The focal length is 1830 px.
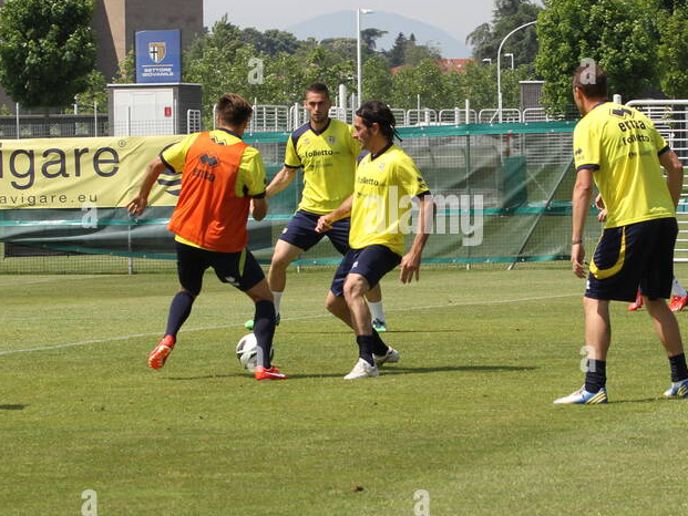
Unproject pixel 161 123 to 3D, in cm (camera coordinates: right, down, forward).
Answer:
(-609, -449, 6144)

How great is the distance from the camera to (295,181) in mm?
30618

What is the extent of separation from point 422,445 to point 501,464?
774 millimetres

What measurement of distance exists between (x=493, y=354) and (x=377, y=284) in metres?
1.59

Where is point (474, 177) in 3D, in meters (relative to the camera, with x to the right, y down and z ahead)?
(2.12, -1.30, 29.62)

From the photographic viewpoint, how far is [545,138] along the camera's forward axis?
2988 centimetres

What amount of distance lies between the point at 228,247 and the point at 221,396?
1648mm

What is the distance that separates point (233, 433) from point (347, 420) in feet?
2.78

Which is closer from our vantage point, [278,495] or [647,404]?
[278,495]

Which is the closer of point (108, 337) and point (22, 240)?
point (108, 337)

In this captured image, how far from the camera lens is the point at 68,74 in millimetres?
79256

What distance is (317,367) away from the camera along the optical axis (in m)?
14.4

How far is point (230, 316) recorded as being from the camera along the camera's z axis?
19897 millimetres

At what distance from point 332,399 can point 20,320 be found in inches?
324

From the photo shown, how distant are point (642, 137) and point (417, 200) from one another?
2.76m

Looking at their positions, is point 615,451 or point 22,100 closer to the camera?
point 615,451

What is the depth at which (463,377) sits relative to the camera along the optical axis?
13.6 m

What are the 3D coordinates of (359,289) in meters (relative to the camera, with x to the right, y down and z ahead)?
(0.12, 0.24, 13.64)

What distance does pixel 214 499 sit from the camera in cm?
860

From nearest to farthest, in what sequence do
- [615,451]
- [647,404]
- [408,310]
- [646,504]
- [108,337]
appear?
[646,504] → [615,451] → [647,404] → [108,337] → [408,310]

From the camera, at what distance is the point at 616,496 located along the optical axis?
333 inches

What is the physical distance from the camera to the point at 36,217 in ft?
99.8

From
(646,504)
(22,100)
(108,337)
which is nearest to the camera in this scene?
(646,504)
